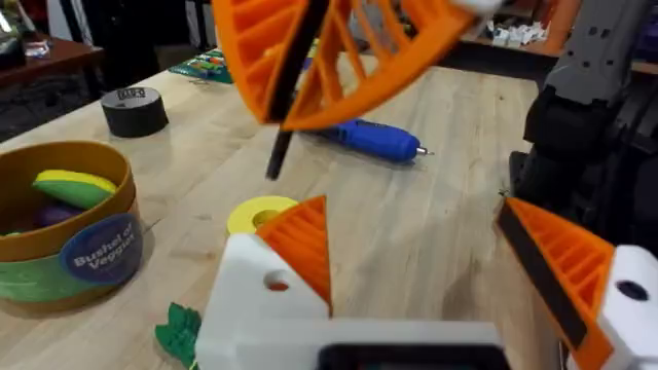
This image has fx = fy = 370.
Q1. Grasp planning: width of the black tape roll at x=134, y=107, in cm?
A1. 8.2

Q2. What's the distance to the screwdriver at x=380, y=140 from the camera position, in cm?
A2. 52.7

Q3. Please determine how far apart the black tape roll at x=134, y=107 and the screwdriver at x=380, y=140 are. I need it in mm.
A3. 362

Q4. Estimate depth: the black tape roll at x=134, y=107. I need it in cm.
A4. 54.7

